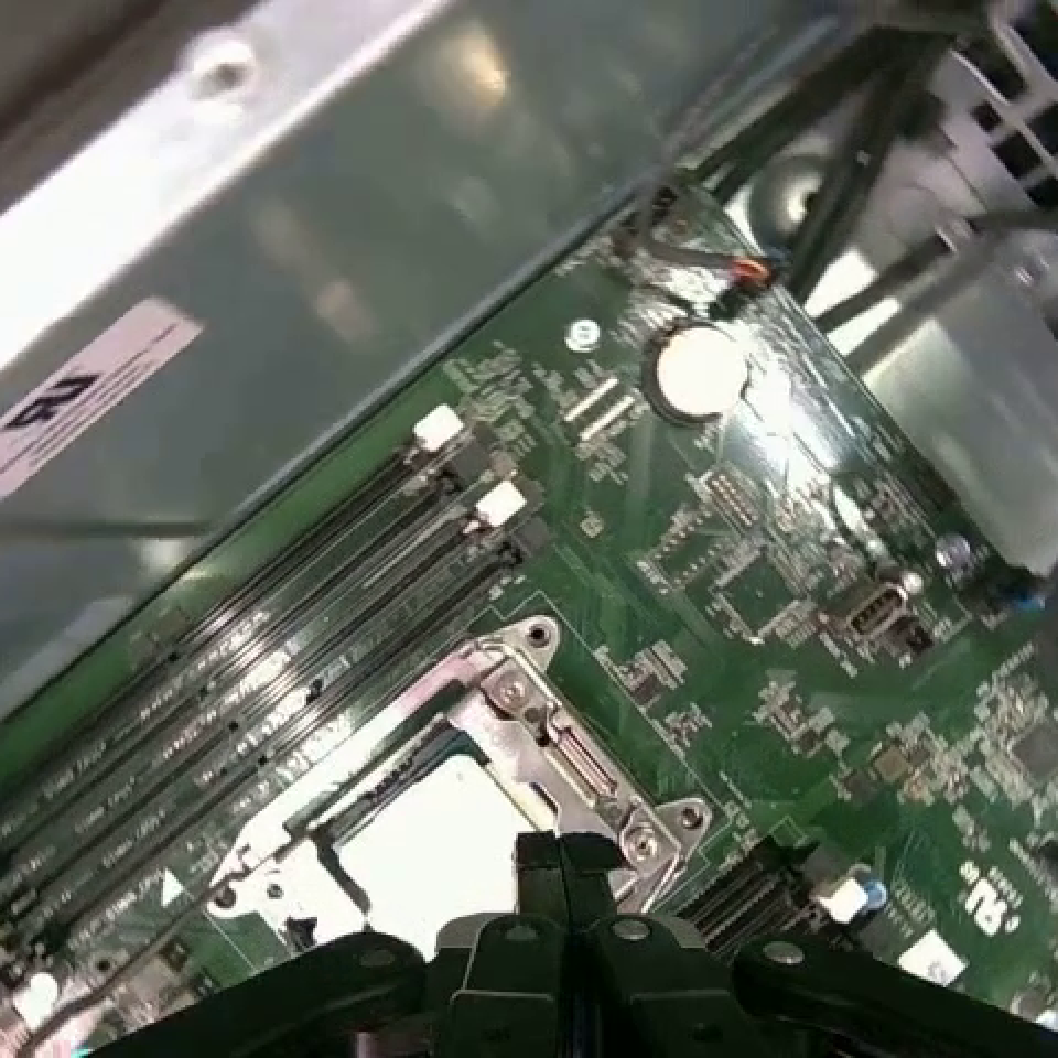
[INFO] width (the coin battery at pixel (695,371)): 23mm
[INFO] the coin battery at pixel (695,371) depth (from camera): 196mm
